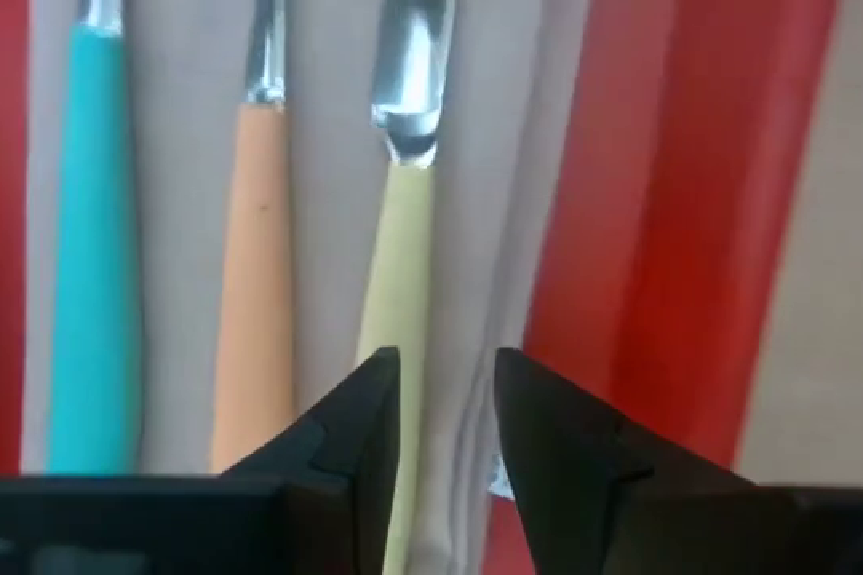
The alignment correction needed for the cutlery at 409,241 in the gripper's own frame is 0.009 m left and 0.026 m up.
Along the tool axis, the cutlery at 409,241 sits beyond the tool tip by 0.009 m.
